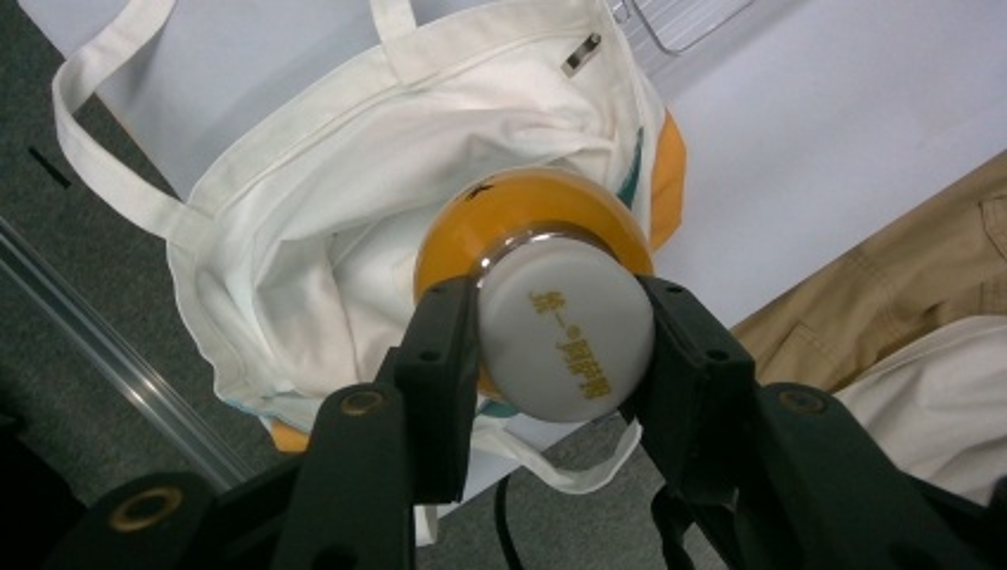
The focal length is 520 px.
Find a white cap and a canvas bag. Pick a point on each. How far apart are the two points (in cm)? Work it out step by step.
White cap: pixel (564, 305), depth ≈ 9.0 cm
Canvas bag: pixel (466, 74), depth ≈ 31.7 cm
Gap in the image plane ≈ 13.7 cm
Depth gap = 31.7 - 9.0 = 22.7 cm
Distance = sqrt(gap in the image plane^2 + depth gap^2) = sqrt(13.7^2 + 22.7^2) = 26.5 cm
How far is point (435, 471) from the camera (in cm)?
7.8
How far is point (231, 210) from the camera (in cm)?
34.4
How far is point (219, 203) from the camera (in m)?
0.332
